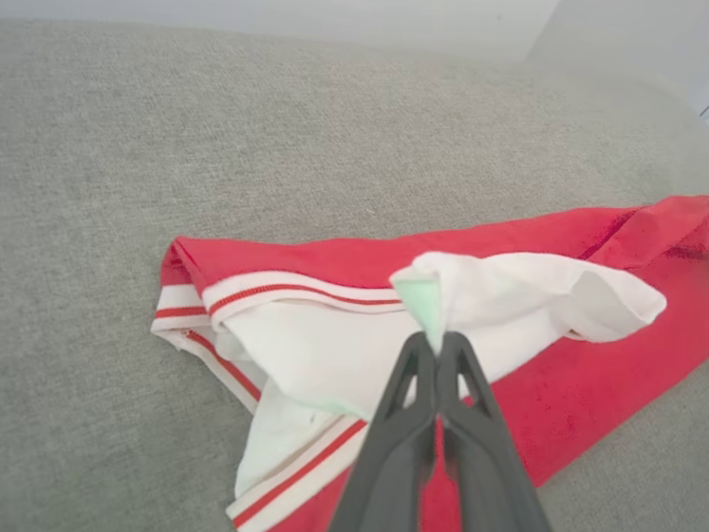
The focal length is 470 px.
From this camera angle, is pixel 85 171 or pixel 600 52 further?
pixel 600 52

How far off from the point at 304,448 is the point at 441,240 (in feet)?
0.452

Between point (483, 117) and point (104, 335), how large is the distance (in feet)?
0.996

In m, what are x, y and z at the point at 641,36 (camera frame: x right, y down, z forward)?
(0.556, -0.455, 0.839)

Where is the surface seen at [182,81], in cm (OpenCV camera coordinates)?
(-9.9, -10.9, 30.4)

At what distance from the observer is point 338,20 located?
59.4 centimetres

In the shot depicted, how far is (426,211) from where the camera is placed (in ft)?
0.934

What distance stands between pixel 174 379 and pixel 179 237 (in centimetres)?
6.2

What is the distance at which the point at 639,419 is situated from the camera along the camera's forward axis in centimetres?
24.9

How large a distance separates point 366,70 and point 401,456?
13.60 inches

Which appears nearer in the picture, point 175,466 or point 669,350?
point 175,466

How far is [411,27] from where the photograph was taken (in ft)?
2.090

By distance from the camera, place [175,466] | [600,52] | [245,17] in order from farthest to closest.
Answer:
[600,52]
[245,17]
[175,466]

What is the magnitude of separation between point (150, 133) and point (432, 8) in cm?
49.4

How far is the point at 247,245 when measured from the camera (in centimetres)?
22.0

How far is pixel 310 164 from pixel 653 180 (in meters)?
0.330

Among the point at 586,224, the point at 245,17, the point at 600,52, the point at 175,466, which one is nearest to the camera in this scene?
the point at 175,466

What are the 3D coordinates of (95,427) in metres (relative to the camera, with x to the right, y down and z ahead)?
(-0.093, 0.059, 0.182)

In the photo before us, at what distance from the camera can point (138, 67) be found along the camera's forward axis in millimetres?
302

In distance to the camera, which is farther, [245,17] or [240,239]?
[245,17]

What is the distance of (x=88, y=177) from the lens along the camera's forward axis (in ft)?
0.797

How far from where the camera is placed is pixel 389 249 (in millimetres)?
248

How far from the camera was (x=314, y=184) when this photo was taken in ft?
0.899
